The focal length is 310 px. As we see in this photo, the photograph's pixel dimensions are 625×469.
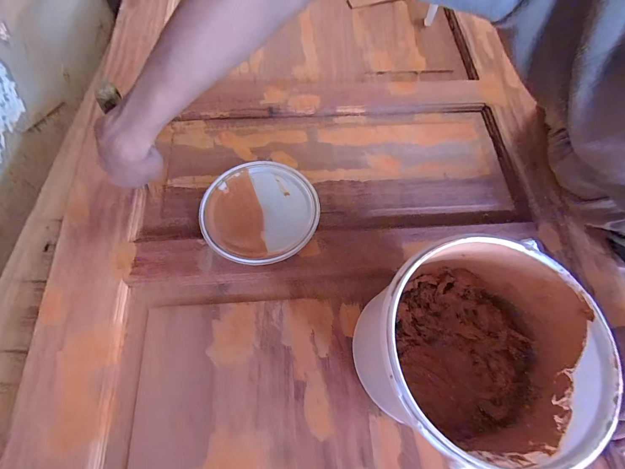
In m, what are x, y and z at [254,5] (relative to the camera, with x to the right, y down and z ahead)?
(-0.048, -0.186, 0.251)

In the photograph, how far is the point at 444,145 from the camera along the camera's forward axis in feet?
1.792

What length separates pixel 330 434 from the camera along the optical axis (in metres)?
0.371

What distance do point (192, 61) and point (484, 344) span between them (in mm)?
401

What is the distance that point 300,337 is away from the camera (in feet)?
1.345

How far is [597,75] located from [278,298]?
1.280ft

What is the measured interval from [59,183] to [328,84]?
49.4 centimetres

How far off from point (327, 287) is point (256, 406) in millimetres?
173

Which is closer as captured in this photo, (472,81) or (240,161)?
(240,161)

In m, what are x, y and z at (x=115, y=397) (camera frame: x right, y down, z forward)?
(-0.241, 0.199, 0.377)

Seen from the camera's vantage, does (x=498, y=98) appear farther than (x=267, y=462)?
Yes

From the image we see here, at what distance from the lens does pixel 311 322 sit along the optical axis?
0.418 m

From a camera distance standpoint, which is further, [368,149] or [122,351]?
[368,149]

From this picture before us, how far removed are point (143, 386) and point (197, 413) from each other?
78 millimetres

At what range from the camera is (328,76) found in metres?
0.589

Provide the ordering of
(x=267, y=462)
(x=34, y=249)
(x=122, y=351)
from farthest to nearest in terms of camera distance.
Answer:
(x=34, y=249) > (x=122, y=351) > (x=267, y=462)

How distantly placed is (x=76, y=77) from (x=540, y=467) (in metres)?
1.098

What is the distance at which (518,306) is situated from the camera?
328 mm

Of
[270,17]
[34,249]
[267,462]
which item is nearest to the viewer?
[270,17]

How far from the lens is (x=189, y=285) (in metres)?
0.430

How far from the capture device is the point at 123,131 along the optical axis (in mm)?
310

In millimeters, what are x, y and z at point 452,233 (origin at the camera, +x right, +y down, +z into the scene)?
(211, -2, 465)

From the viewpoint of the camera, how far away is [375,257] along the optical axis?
0.447 meters
